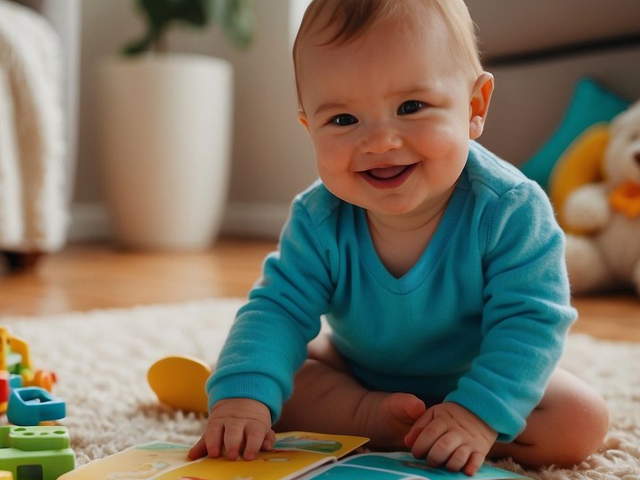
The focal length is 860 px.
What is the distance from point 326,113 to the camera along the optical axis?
0.72 metres

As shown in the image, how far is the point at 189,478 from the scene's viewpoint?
594mm

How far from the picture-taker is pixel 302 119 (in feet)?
2.58

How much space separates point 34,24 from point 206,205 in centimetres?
97

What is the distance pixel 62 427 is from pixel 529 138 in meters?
1.68

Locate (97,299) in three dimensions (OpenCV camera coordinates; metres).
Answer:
(-0.43, 0.11, 1.62)

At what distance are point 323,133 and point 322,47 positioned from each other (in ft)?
0.22

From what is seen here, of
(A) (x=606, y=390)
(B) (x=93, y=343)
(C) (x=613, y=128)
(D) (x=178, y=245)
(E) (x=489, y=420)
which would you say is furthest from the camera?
(D) (x=178, y=245)

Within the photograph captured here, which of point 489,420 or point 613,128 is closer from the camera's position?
point 489,420

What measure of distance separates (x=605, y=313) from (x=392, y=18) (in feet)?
3.47

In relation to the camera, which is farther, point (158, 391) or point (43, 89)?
point (43, 89)

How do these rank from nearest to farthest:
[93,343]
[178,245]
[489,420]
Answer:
[489,420]
[93,343]
[178,245]

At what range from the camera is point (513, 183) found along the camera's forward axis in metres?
0.77

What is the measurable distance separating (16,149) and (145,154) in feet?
2.68

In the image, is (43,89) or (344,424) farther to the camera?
(43,89)

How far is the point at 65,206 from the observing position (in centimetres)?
201

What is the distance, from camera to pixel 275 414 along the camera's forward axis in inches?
28.0

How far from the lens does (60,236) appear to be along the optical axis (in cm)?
195

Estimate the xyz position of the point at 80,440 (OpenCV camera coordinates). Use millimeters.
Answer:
(-212, 177, 742)

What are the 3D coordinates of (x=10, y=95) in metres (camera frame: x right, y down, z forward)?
(-0.67, -0.32, 1.84)

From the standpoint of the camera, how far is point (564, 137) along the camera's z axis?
1987 millimetres

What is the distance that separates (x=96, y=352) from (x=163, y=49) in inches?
71.5

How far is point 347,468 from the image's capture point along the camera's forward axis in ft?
2.02
